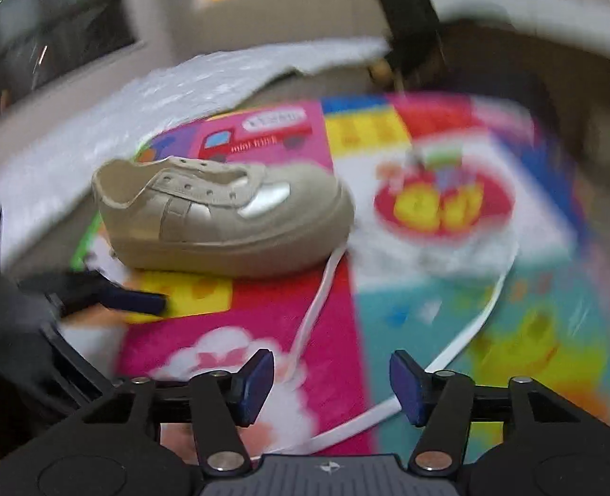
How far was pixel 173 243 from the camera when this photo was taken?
28.8 cm

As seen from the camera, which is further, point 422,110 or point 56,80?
point 56,80

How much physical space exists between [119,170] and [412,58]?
739 mm

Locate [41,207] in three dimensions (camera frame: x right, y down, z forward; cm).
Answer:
(-58.0, -10.3, 61.5)

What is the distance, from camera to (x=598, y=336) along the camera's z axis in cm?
17.9

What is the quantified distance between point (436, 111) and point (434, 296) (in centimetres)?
32.2

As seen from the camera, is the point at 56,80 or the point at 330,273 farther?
the point at 56,80

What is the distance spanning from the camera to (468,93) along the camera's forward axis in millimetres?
859

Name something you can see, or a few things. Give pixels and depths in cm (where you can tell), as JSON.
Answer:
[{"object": "beige sneaker", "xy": [222, 218], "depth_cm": 27.0}, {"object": "white foam sheet", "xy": [113, 119], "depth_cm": 107.4}, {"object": "loose white lace", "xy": [312, 313]}, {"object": "colourful play mat", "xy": [250, 327], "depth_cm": 25.3}]

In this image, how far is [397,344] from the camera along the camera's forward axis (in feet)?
0.719

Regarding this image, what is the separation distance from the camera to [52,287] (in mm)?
212

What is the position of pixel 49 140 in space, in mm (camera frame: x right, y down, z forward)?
(-1206, -531, 1293)

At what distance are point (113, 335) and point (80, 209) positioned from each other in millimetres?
431

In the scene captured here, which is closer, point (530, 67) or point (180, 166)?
point (180, 166)

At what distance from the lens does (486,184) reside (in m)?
0.321

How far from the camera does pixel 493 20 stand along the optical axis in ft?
3.007

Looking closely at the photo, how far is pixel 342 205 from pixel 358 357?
12.2 cm

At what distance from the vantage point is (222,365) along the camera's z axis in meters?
0.232
